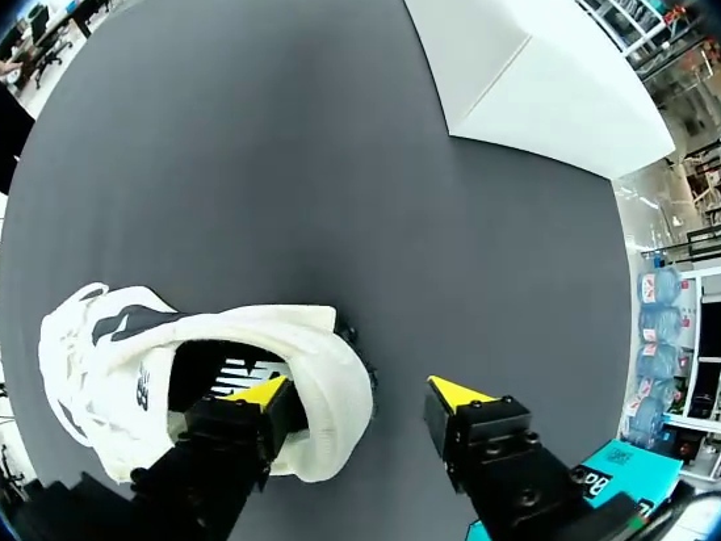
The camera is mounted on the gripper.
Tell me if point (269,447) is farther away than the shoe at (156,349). No
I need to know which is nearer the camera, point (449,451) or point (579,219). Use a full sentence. Checking point (449,451) against point (579,219), the one with less depth is point (449,451).
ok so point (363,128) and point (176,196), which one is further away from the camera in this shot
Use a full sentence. Seen from the camera, of point (363,128) and point (176,196) the further one is point (363,128).
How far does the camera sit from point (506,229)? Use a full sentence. The z-distance from the camera to point (506,229) is 22.9 cm.
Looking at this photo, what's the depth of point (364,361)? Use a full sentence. The estimated depth of point (364,361) from the camera is 19.5 cm.
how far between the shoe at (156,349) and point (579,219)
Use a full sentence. Point (579,219) lies at a distance from the shoe at (156,349) of about 39.8 cm.
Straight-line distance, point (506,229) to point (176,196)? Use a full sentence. The real-world distance between point (506,229) and point (176,196) is approximately 29.2 cm.
